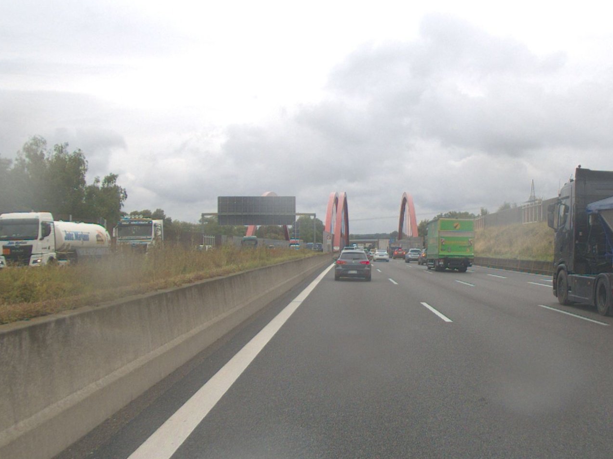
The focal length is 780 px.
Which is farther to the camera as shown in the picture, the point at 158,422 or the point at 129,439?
the point at 158,422

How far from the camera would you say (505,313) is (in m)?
19.1

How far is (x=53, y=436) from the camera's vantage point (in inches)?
223

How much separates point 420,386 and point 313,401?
1.48 meters

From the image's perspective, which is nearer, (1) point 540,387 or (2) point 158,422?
(2) point 158,422

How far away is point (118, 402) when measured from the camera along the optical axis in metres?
7.19

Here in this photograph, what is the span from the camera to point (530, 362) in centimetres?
1057

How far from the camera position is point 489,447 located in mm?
6007

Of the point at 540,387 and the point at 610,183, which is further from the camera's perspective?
the point at 610,183

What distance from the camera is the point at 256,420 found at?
7033 millimetres

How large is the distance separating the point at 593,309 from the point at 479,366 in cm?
1238

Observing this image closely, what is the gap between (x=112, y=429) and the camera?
6671 millimetres

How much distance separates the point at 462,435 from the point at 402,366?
3749mm

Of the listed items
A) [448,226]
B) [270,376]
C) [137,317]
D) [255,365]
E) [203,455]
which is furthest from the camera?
[448,226]

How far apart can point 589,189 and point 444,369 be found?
12.8 meters

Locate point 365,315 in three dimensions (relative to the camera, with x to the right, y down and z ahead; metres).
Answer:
(1.36, 1.90, 17.98)

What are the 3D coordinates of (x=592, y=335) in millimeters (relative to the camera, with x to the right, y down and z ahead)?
(5355, 1903, 14249)

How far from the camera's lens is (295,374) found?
944 cm

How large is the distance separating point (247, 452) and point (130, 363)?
94.5 inches

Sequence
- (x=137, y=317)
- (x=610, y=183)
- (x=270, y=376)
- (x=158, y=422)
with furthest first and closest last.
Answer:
(x=610, y=183) → (x=270, y=376) → (x=137, y=317) → (x=158, y=422)

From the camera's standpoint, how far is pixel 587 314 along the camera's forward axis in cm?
1932

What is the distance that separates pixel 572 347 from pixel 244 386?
618 centimetres

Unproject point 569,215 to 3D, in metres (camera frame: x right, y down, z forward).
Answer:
(7.94, -0.41, 22.97)
